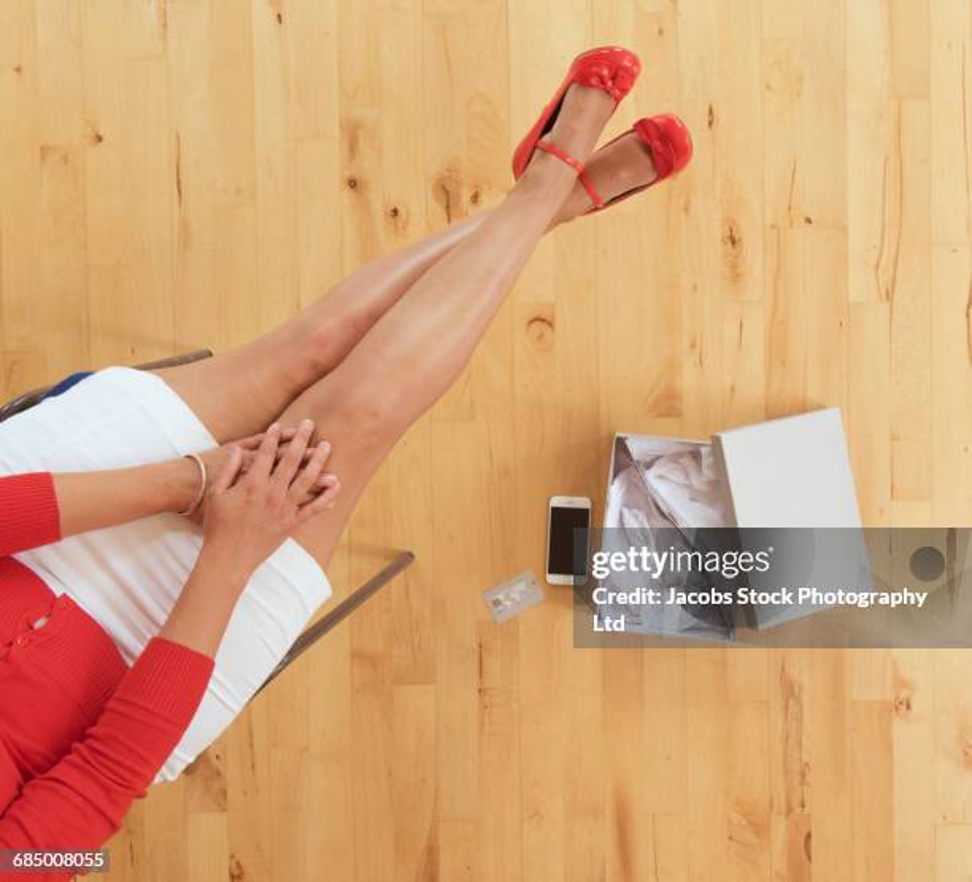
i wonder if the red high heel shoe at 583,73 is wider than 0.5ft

nope

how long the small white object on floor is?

0.3ft

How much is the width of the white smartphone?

0.2ft

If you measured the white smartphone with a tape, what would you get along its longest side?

0.4ft

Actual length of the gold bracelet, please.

0.2ft

